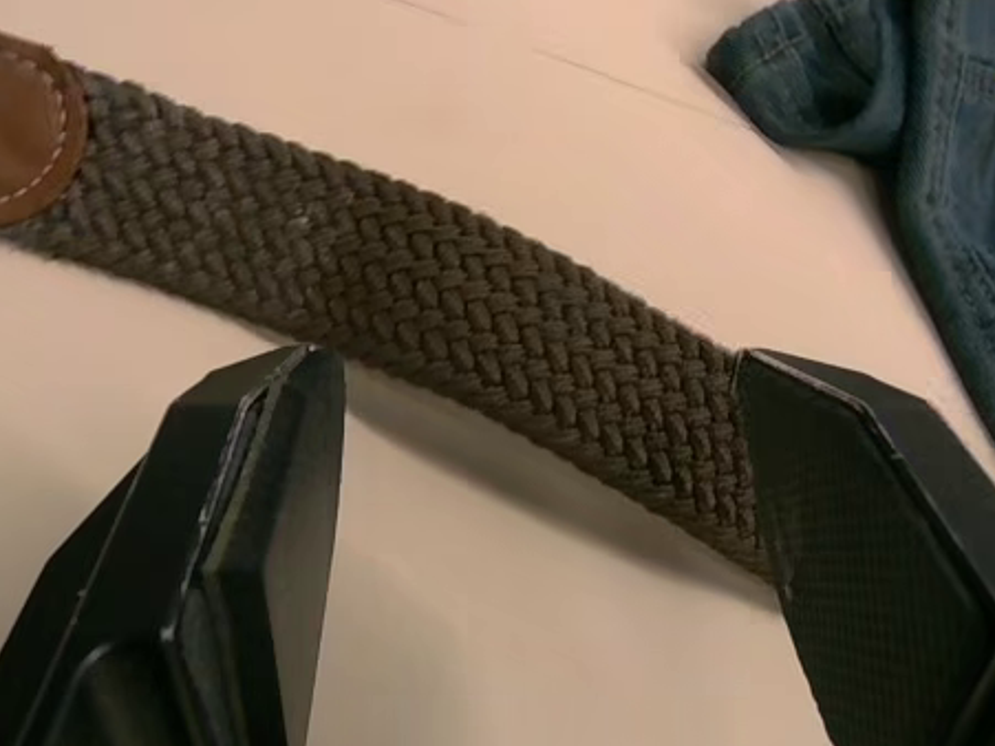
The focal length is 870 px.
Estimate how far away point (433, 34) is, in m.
0.197
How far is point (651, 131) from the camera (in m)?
0.226
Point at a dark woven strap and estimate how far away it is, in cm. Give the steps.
Position in the image: (186, 201)
Edge pixels: (395, 375), (469, 210)
Span in pixels = sqrt((469 - 395)^2 + (375 - 210)^2) = 181 px
Physical span ≈ 2.9 cm
Depth = focal length * physical span / span in pixels = 870 * 2.9 / 181 = 13.9 cm
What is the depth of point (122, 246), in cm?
13.0
